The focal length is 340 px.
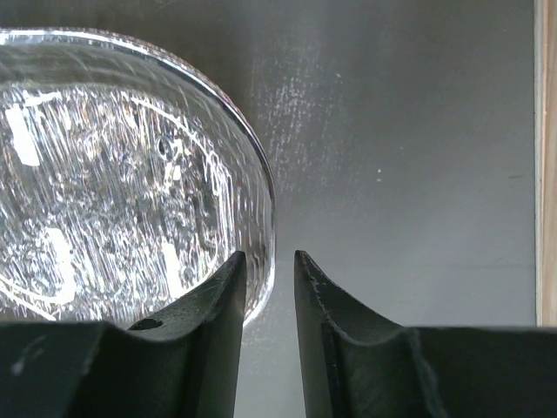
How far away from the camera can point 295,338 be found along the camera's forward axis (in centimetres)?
23.2

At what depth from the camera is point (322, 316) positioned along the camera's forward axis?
80 mm

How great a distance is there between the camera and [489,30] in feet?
0.469

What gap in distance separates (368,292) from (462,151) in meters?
0.101

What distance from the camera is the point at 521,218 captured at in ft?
0.684

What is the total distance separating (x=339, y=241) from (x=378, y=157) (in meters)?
0.052

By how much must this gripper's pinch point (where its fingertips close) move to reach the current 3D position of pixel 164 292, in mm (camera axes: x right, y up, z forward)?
(-48, -17, 7)

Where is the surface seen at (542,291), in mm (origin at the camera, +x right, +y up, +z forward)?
(192, -58, 245)

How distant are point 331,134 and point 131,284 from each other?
0.371 feet

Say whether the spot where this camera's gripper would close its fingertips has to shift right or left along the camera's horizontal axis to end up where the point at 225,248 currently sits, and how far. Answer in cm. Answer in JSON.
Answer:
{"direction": "left", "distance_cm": 1.9}

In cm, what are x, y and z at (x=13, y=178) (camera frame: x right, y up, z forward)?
(-10.1, 1.3, 12.8)

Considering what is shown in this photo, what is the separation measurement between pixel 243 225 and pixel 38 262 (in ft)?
0.294

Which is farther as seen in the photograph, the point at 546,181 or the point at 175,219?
the point at 546,181

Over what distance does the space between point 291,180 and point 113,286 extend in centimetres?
9.5

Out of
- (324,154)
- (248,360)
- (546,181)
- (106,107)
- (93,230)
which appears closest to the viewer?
(106,107)

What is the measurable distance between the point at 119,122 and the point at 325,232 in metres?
0.114

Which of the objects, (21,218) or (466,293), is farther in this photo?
(466,293)

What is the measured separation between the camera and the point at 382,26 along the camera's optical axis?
0.442 ft

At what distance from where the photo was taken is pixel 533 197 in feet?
0.658

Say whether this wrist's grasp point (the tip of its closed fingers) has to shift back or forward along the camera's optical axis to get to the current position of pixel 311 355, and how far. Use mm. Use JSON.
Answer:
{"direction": "back", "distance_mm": 63}

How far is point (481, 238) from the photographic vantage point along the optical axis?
21.2 cm

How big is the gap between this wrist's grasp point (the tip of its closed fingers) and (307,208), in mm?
40

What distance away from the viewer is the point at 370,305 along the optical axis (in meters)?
0.228

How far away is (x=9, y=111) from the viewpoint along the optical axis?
0.117 metres

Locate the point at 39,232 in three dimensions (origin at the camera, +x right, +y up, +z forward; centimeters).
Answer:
(-9.8, -0.9, 13.9)

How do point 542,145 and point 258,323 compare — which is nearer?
point 542,145

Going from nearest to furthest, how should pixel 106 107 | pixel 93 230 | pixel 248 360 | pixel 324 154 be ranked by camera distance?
pixel 106 107 < pixel 93 230 < pixel 324 154 < pixel 248 360
